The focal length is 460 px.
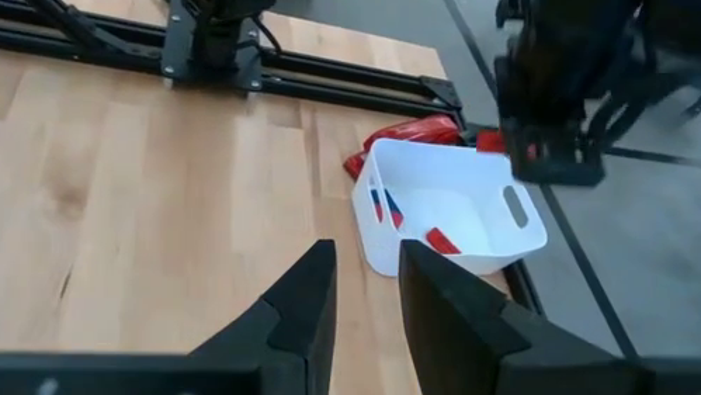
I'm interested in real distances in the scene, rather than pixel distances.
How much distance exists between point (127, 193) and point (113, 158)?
4.8cm

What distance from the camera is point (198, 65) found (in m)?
0.565

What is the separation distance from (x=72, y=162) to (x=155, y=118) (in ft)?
0.355

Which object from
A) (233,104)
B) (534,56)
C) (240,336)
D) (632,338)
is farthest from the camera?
(632,338)

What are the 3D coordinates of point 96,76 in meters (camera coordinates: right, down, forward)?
(-0.307, -0.146, 0.525)

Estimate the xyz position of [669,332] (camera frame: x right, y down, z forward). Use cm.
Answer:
(127.9, 54.2, 192.0)

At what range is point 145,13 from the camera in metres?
0.618

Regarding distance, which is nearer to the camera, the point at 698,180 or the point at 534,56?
the point at 534,56

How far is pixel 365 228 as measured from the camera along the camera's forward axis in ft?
1.701

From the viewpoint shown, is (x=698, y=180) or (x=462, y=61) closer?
(x=462, y=61)

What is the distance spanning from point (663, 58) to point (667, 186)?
2.832 m

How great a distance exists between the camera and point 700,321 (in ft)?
6.673

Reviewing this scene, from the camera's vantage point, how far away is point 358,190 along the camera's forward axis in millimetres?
546

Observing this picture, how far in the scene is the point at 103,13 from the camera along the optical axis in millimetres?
586

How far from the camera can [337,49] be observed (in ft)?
2.417

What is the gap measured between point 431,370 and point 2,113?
1.773 ft

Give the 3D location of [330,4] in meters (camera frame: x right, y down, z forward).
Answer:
(-0.108, -1.039, 2.435)

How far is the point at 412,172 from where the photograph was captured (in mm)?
584

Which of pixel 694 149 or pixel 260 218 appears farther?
pixel 694 149

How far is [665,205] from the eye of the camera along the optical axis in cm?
250.6

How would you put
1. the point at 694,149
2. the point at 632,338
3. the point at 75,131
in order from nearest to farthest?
the point at 75,131 < the point at 632,338 < the point at 694,149

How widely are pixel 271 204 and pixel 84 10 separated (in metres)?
0.375

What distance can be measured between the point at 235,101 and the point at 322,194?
0.567ft
